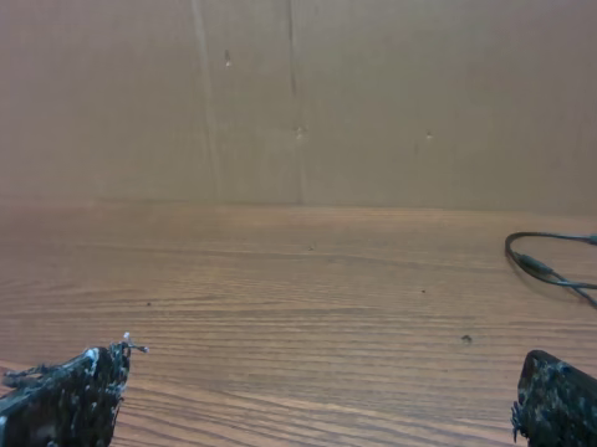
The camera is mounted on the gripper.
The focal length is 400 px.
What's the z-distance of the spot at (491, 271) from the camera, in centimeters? 44.4 cm
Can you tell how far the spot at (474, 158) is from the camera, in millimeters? 562 mm
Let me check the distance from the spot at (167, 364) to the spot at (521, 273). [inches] 14.8 in
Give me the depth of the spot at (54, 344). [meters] 0.397 m
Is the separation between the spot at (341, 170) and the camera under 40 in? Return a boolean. true
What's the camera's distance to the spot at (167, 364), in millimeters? 360 mm
